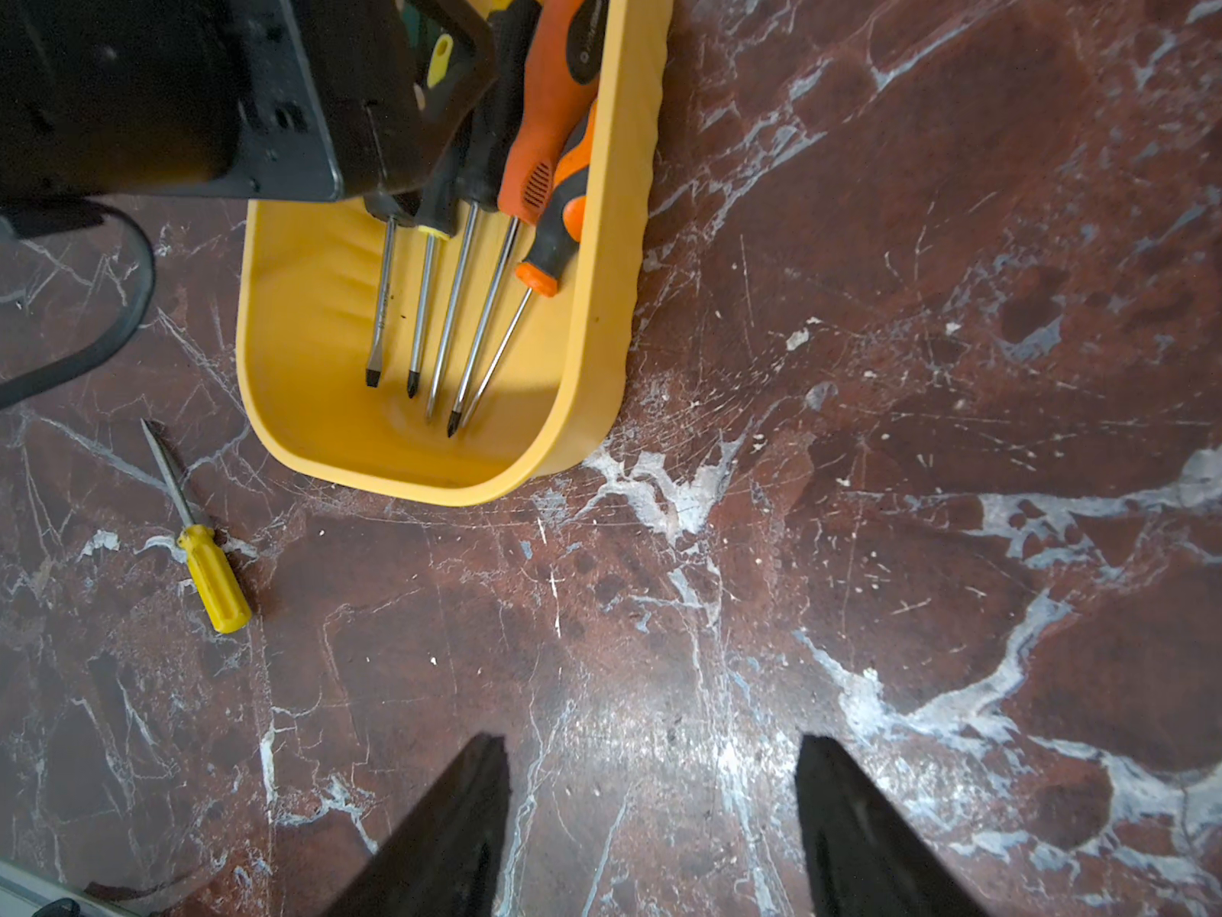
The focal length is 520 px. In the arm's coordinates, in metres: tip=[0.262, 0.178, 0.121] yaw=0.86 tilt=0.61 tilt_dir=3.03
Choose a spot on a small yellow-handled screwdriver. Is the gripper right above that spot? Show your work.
Small yellow-handled screwdriver: pixel (214, 571)
Going straight down, the gripper lands at: (759, 610)
Error right in the picture ≈ -0.313 m
Error up in the picture ≈ -0.006 m, ignoring height (the point only appears above the landing spot because of the viewpoint)
Picture right, in the arm's axes = (cos(yaw), sin(yaw)) = (cos(0.86), sin(0.86)) = (0.652, 0.758)
Picture up, in the arm's axes = (-sin(yaw), cos(yaw)) = (-0.758, 0.652)
Move = error right * picture right + error up * picture up = -0.313 * (0.652, 0.758) + (-0.006) * (-0.758, 0.652) = (-0.200, -0.241) m
Target = tip + move = (0.262, 0.178) + (-0.200, -0.241) = (0.062, -0.063) m
Length of the move = sqrt((-0.200)^2 + (-0.241)^2) = 0.313 m
Lined up (within 0.02 m)? 0.313 >= 0.02, so no
